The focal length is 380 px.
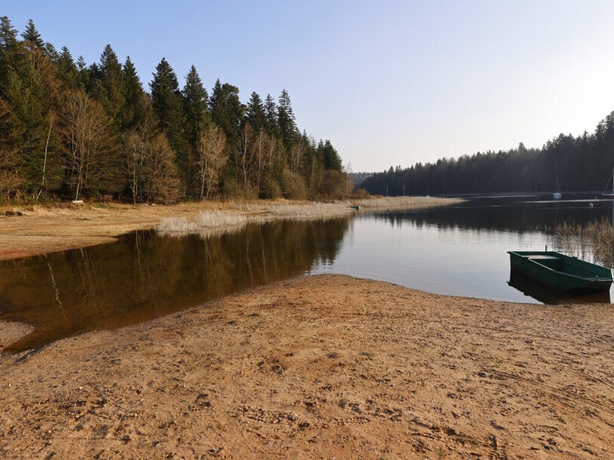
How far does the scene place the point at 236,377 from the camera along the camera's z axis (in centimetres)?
569

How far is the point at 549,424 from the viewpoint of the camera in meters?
4.22

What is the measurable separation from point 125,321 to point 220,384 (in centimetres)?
624

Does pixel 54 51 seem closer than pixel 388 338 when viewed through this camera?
No

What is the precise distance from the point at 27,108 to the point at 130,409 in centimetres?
4416

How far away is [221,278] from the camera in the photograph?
16.4 metres

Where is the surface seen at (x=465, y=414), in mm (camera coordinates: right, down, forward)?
(1897, 2207, 4463)

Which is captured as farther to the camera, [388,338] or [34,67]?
[34,67]

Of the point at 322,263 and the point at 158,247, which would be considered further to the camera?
the point at 158,247

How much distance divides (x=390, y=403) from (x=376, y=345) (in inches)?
91.2

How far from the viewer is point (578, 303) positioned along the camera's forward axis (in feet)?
38.7

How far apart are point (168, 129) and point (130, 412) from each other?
59.0 metres

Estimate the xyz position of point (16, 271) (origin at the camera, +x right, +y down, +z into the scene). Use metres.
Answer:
(-12.91, 1.86, 17.18)

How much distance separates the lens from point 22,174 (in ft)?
123

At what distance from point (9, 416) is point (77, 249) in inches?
869

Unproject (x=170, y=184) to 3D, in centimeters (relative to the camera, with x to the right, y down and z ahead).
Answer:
(-1774, -592, 4983)

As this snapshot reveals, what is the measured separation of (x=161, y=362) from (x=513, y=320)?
7.92m

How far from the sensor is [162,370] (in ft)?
19.8

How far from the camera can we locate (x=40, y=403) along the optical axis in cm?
506

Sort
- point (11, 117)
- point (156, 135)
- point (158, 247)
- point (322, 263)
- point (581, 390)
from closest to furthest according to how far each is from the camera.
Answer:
1. point (581, 390)
2. point (322, 263)
3. point (158, 247)
4. point (11, 117)
5. point (156, 135)

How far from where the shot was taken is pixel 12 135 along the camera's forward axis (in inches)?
1429

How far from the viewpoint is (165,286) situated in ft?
48.2

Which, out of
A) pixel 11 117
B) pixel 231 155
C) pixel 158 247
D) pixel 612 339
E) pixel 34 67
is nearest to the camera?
pixel 612 339
